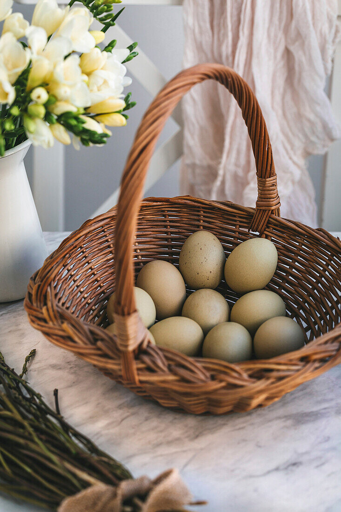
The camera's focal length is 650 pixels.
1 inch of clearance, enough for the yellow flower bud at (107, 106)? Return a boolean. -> true
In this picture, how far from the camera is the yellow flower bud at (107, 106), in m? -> Roughly 0.617 meters.
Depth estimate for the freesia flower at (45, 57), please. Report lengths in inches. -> The camera is 23.0 inches from the freesia flower at (45, 57).
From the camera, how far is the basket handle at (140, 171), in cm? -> Depth: 53.2 centimeters.
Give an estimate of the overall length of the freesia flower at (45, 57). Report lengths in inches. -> Best guess, 2.0 inches.
